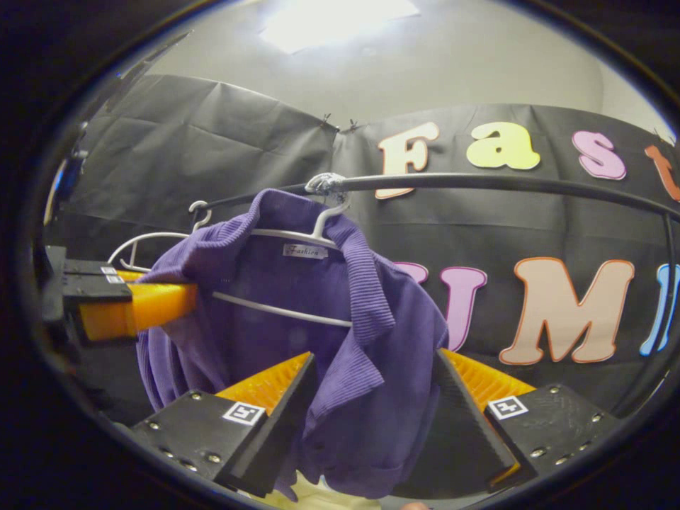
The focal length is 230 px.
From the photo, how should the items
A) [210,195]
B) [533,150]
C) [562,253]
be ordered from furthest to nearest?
1. [210,195]
2. [533,150]
3. [562,253]

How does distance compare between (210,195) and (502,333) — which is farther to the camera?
(210,195)

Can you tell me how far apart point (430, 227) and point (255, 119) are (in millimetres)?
880

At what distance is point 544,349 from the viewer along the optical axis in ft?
1.050

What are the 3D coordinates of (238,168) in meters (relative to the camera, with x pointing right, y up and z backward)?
(-0.390, 0.363, -0.732)

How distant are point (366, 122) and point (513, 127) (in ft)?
2.586

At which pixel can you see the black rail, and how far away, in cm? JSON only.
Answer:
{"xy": [519, 186], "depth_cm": 14.9}

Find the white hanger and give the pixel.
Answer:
(299, 238)

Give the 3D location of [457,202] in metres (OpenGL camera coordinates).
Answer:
(0.330, 0.172, -0.566)

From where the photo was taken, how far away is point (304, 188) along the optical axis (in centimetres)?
27.0

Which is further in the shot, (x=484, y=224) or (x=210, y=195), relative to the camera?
(x=210, y=195)

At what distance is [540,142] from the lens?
1.335 feet

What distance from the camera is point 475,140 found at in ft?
1.864

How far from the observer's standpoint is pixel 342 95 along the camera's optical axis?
97.3 centimetres

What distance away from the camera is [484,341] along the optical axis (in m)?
0.434

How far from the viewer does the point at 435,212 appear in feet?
1.995

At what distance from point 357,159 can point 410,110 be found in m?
0.436

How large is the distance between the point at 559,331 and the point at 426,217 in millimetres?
522

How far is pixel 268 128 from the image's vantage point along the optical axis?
2.634 ft
